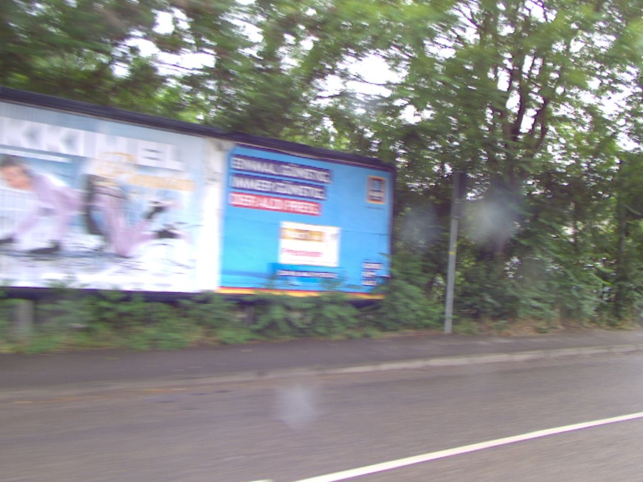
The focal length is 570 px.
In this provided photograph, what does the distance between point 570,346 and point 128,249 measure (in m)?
8.51

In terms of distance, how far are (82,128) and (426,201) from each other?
821 centimetres

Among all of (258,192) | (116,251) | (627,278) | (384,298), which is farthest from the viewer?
(627,278)

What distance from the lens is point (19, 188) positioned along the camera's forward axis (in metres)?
8.02

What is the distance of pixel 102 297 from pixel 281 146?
13.0 ft

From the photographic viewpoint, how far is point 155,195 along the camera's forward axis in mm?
9038

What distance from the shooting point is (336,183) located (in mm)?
10829

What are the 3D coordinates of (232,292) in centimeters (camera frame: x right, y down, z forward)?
(-154, 86, 972)

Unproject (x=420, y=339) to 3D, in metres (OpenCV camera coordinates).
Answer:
(1.86, 1.80, 10.64)

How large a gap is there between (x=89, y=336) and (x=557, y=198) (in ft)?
33.8

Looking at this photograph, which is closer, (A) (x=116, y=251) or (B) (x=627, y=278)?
(A) (x=116, y=251)

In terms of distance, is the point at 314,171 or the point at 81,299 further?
the point at 314,171

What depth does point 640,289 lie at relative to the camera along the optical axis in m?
15.6

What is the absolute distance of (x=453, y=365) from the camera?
31.2ft

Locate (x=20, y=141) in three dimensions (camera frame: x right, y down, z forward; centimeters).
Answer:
(-427, -136, 803)

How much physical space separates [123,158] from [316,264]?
12.7 feet

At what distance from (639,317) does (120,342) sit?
1430 centimetres

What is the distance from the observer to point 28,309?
28.8ft

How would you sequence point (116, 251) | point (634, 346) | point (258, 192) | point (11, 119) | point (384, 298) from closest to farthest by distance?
1. point (11, 119)
2. point (116, 251)
3. point (258, 192)
4. point (384, 298)
5. point (634, 346)

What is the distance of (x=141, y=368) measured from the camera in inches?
351

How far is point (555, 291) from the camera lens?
44.7ft

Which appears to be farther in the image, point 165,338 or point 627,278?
point 627,278

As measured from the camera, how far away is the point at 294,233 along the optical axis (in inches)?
407
